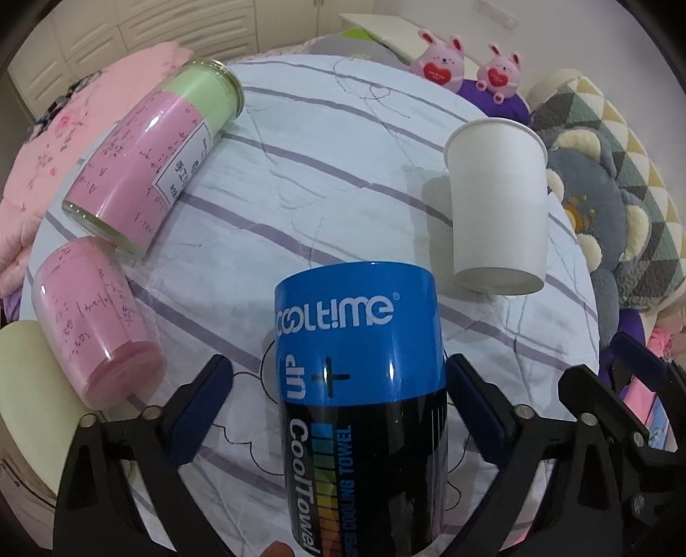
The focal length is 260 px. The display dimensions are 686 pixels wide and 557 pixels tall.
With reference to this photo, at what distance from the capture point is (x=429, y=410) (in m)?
0.07

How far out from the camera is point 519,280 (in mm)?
109

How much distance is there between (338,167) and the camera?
165mm

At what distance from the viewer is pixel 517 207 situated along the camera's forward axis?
0.337 feet

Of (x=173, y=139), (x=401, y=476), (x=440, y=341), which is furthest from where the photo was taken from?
(x=173, y=139)

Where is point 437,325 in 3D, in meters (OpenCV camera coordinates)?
(0.035, 0.015, 0.086)

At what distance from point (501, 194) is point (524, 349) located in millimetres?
100

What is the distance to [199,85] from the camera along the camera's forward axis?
0.377 ft

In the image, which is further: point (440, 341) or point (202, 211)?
point (202, 211)

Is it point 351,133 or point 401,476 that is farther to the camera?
point 351,133

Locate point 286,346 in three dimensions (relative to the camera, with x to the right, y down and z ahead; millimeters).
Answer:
(-16, 21, 82)

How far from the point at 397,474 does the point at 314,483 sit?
26 millimetres

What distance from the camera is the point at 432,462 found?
6.6cm

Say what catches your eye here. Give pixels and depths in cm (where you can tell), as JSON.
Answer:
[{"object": "pink jar", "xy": [94, 321]}, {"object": "blue-and-black CoolTowel can", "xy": [360, 385], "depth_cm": 6.9}, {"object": "white paper cup", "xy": [499, 205], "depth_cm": 10.6}, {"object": "pink-and-green jar", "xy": [150, 163], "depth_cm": 10.3}, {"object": "striped quilt", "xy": [343, 171], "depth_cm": 16.4}]

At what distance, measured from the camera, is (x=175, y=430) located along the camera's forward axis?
0.199ft

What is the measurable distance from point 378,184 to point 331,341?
0.406ft

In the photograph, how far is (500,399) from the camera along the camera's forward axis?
0.231ft
